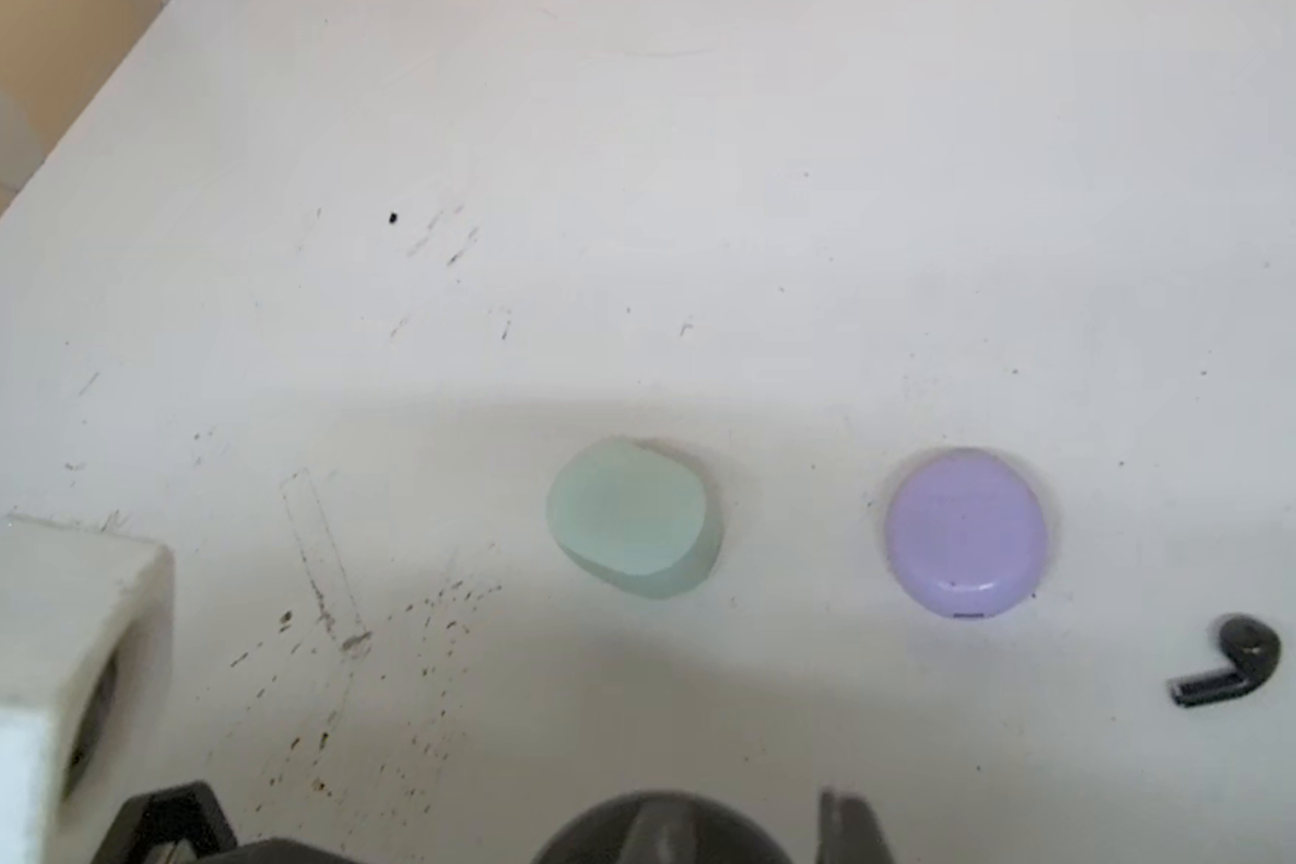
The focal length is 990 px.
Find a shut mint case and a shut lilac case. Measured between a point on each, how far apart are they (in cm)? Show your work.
Shut mint case: at (632, 516), depth ≈ 32.6 cm
Shut lilac case: at (966, 531), depth ≈ 30.2 cm
Difference across the image ≈ 10.4 cm
Depth difference = 32.6 - 30.2 = 2.4 cm
Total distance = √(difference across the image² + depth difference²) = √(10.4² + 2.4²) = 10.7 cm
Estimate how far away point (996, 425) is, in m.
0.342
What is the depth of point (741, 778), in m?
0.293
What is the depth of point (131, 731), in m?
0.123
